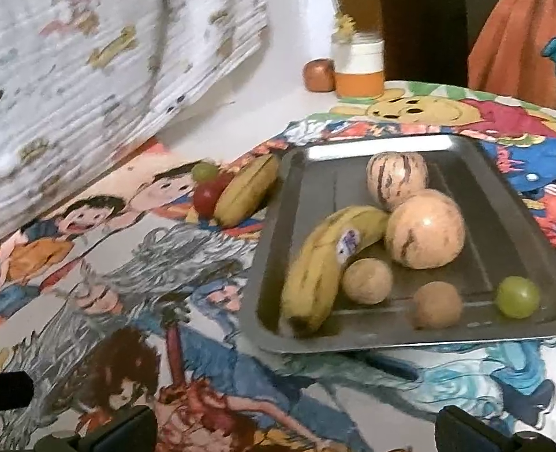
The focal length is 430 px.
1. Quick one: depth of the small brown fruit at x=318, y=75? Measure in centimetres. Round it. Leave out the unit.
71
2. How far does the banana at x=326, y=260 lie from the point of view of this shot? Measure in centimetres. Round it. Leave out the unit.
25
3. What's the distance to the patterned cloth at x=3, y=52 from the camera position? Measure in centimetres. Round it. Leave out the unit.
34
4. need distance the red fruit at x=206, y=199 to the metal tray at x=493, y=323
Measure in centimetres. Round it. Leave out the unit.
25
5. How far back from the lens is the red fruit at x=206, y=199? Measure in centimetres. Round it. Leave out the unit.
37
